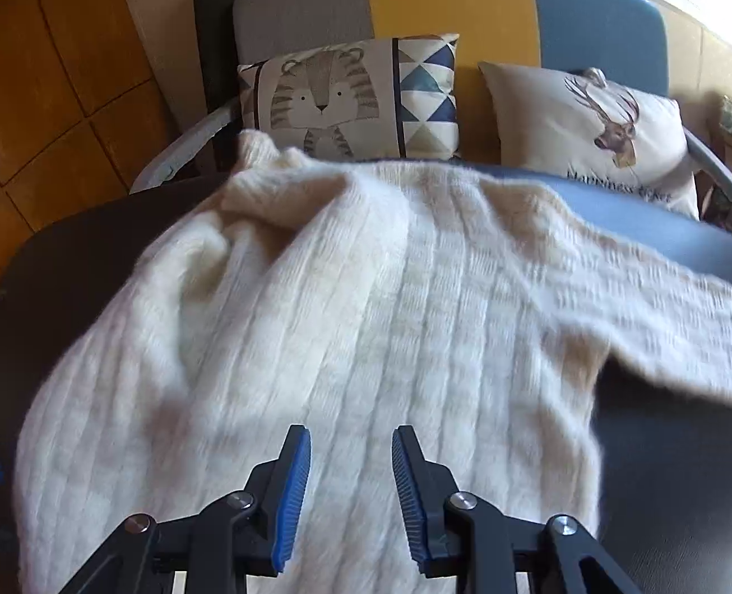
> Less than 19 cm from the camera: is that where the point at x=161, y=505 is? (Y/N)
Y.
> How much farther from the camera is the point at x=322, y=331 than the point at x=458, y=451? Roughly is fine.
Depth-wise, the point at x=322, y=331 exceeds the point at x=458, y=451 by 3 cm.
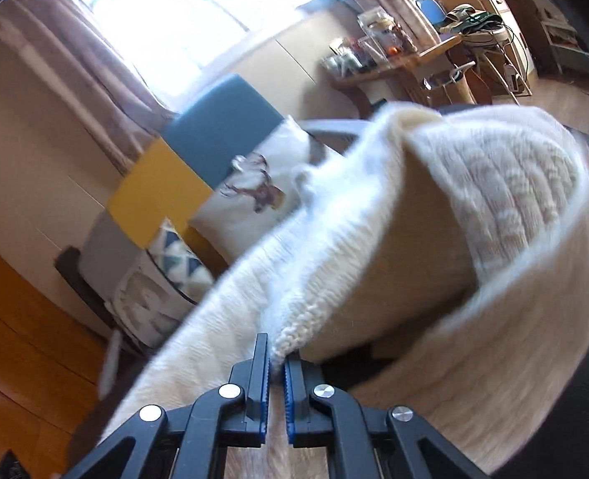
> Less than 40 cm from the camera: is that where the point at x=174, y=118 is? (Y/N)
N.
